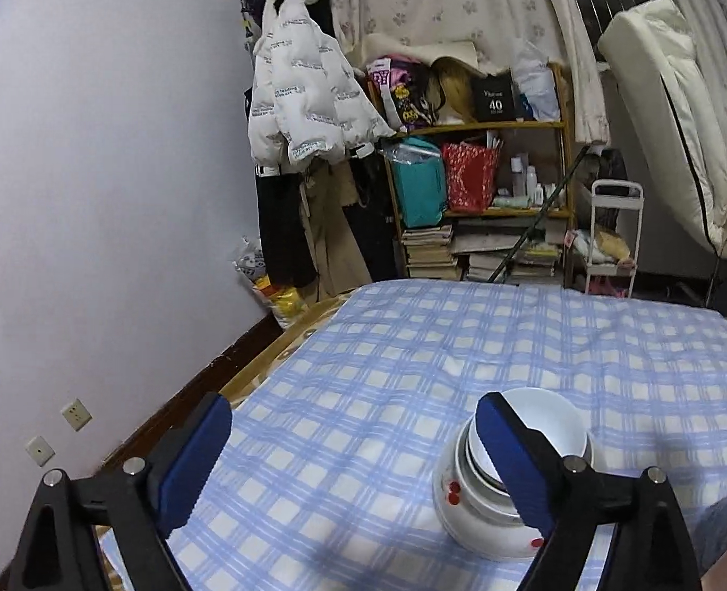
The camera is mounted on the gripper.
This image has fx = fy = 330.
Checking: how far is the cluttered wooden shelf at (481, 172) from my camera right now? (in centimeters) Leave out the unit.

104.6

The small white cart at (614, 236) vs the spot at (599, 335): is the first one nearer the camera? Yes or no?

No

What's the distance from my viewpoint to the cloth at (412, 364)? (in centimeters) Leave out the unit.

47.6

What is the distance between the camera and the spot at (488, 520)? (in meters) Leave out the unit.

0.236

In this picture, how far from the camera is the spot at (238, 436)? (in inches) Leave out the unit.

16.3

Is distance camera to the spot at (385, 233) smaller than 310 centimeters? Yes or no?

Yes

